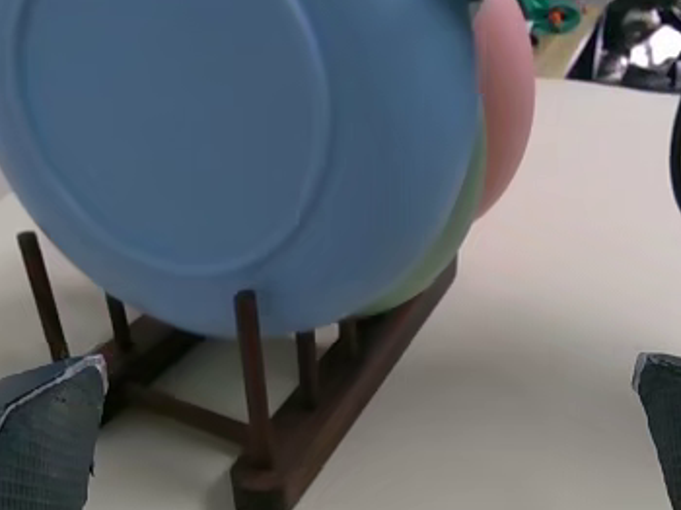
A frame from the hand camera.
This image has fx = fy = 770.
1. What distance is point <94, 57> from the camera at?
That's 24.9 centimetres.
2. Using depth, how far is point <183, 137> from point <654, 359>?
18.2 centimetres or so.
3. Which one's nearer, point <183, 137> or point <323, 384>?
Point <183, 137> is nearer the lens.
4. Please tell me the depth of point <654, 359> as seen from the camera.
Roughly 10.1 centimetres.
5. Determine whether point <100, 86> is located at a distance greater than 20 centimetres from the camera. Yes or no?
yes
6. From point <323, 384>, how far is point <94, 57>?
16.6 centimetres
